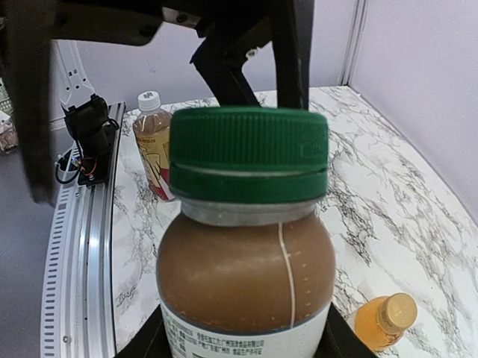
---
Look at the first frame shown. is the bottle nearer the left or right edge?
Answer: right
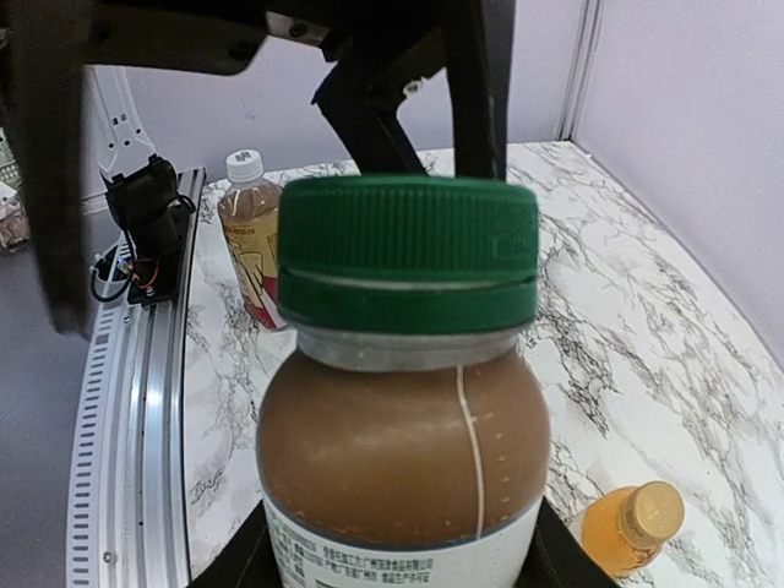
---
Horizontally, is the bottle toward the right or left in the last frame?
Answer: right
